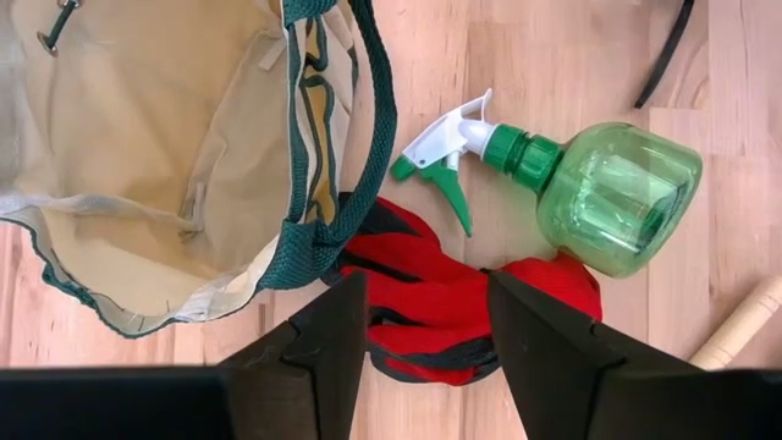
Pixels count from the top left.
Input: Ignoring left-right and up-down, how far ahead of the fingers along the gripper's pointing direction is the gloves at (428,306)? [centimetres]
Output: 10.4
